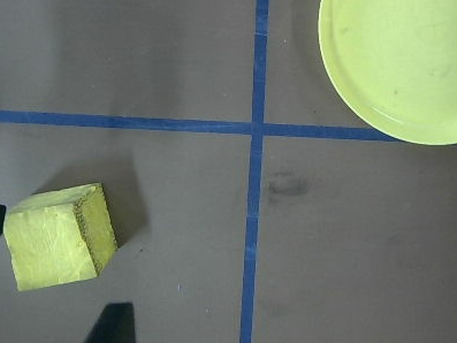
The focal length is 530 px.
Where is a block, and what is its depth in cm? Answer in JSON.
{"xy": [60, 238], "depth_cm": 38.8}
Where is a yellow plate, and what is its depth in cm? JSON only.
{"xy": [441, 27], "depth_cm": 41.8}
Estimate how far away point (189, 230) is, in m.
0.45
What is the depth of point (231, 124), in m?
0.43
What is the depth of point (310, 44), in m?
0.42
